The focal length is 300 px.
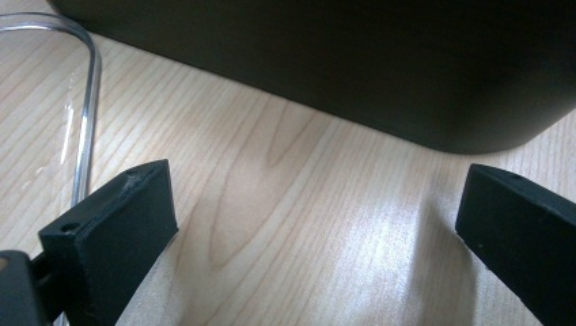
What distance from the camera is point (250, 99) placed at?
122 millimetres

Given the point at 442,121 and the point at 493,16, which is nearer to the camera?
the point at 493,16

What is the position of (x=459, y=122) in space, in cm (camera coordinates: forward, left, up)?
(9.4, -5.5, 1.3)

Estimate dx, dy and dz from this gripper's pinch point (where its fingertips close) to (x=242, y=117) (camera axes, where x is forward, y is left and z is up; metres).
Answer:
(0.004, 0.028, 0.026)

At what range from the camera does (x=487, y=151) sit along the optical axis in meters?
0.106

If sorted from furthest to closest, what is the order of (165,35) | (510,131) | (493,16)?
(165,35), (510,131), (493,16)

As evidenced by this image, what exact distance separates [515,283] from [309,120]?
0.080 metres

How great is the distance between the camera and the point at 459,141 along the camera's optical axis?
0.335 feet

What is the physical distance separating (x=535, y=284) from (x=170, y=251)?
0.097 m

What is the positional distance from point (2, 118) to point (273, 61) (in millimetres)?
113

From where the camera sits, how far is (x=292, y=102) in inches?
4.74

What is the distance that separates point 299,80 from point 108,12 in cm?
8.7

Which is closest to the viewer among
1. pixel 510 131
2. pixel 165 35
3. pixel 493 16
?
pixel 493 16

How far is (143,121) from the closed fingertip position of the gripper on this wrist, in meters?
0.072

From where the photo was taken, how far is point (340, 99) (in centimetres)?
10.7

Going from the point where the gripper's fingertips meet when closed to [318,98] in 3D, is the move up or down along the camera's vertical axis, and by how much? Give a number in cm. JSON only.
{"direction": "up", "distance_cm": 3.2}

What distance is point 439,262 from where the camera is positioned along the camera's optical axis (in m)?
0.093

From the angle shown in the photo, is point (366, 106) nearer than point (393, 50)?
No

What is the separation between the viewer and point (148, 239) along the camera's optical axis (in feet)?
0.240

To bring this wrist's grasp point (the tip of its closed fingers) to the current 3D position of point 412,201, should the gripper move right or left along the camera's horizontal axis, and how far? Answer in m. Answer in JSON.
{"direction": "right", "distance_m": 0.033}

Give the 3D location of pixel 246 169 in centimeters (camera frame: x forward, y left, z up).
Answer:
(10.8, 1.5, -0.2)

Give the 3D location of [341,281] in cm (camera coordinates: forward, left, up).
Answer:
(9.1, -1.6, -3.6)

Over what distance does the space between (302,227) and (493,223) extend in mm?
53

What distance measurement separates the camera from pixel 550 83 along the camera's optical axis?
0.240ft

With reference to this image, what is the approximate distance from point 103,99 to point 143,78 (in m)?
0.018

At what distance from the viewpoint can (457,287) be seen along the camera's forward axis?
89mm

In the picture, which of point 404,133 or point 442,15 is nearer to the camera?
point 442,15
